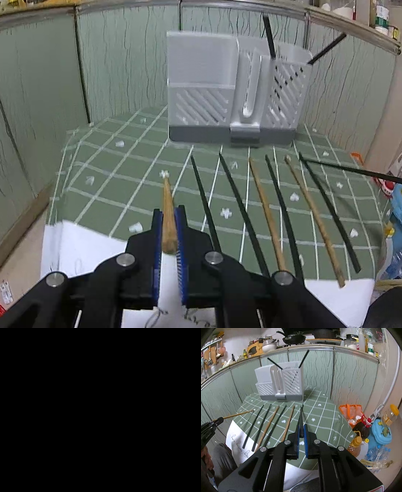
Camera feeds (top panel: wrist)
**In three-dimensional space, how far apart are the green checked tablecloth at (111, 189) and the white utensil holder at (234, 93)?**
23.1 centimeters.

**In three-dimensional space, how far apart are the spot at pixel (173, 52) and the spot at pixel (182, 141)?**
15.0 centimeters.

**In three-dimensional space, how far apart are the spot at pixel (318, 283) and the spot at pixel (188, 151)?**
27.7 centimeters.

**In three-dimensional space, how far apart are the spot at pixel (60, 113) and the spot at pixel (4, 290)?**
72.7 centimeters.

**Could you estimate how far the green checked tablecloth at (111, 189) is from the camera?**
28.6 centimeters.

